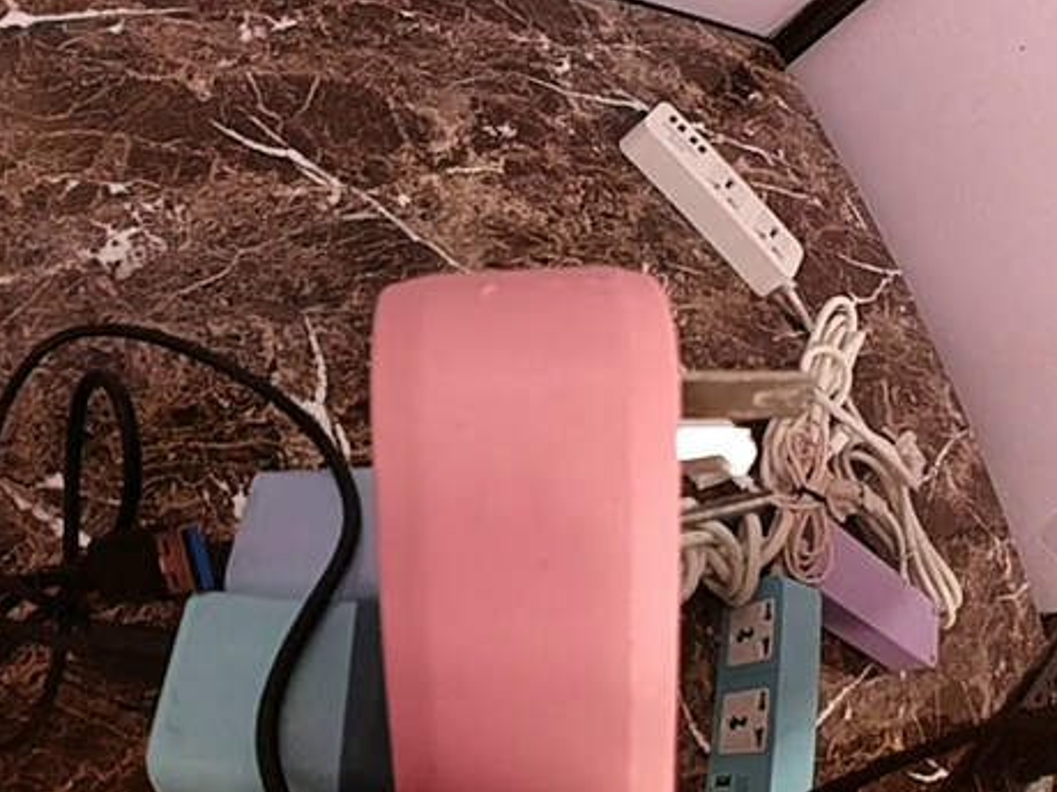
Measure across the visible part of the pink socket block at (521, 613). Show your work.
Actual span ~ 2.9 cm
Endpoints: (383, 613), (678, 613)
Apparent span = 678 - 383 = 295 px
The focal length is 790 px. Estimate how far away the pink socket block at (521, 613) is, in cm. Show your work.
Distance = focal length * actual span / apparent span = 790 * 2.9 / 295 = 7.8 cm
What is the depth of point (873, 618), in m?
0.446
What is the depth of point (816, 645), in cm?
39.2
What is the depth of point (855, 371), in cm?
61.0
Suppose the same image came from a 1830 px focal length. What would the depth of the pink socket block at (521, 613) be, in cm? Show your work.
Distance = focal length * actual span / apparent span = 1830 * 2.9 / 295 = 18.0 cm
